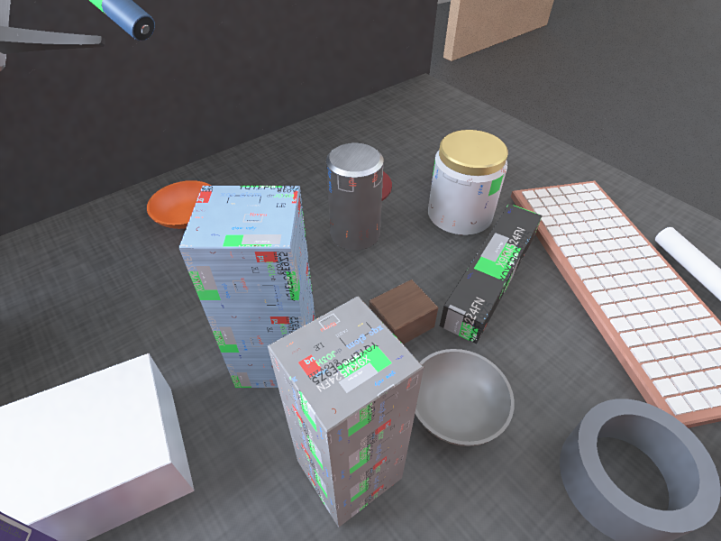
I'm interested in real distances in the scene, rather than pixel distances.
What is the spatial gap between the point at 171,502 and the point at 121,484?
6.9 cm

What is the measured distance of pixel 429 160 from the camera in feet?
2.409

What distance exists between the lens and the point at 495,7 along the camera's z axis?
2.429 metres

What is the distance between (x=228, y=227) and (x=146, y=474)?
194 millimetres

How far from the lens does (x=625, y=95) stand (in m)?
2.208

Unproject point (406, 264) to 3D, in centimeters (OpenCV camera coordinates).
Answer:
(5.7, -0.7, 57.8)

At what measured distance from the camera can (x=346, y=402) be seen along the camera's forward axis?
250 mm

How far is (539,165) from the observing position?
0.725 m

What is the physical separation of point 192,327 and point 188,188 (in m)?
0.237

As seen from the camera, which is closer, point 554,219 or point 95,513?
point 95,513

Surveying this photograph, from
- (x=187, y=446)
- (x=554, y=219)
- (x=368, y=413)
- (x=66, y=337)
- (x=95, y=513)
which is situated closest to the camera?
(x=368, y=413)

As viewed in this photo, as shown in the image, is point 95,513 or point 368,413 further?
point 95,513

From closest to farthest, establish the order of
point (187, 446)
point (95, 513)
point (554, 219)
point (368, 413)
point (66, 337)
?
point (368, 413) < point (95, 513) < point (187, 446) < point (66, 337) < point (554, 219)

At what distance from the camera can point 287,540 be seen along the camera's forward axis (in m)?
0.371

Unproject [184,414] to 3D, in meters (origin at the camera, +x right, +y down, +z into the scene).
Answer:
(-0.170, 0.139, 0.443)

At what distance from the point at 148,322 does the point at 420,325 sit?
0.304 m

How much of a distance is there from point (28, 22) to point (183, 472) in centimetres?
50.4

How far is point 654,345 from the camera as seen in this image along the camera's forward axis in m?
0.477

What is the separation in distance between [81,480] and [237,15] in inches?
23.32

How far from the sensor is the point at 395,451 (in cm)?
33.8

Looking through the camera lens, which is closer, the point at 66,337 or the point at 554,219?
the point at 66,337

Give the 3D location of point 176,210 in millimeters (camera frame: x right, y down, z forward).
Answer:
(-258, -84, 642)

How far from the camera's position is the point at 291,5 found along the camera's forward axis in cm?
68.1
